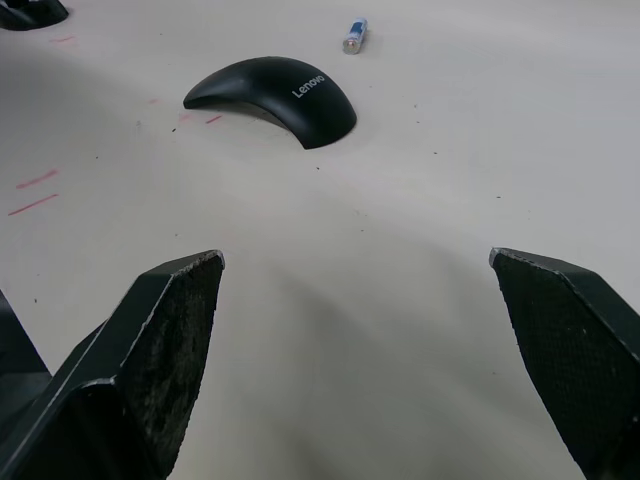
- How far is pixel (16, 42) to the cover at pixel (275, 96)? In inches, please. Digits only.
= 11.8
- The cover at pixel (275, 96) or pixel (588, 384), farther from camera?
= cover at pixel (275, 96)
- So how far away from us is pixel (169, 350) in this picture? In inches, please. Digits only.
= 2.7
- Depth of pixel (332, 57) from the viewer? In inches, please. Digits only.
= 11.3
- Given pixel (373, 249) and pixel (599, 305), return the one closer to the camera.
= pixel (599, 305)
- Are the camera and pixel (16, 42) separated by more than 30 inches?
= No.
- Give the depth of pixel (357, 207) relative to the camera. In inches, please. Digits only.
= 7.1
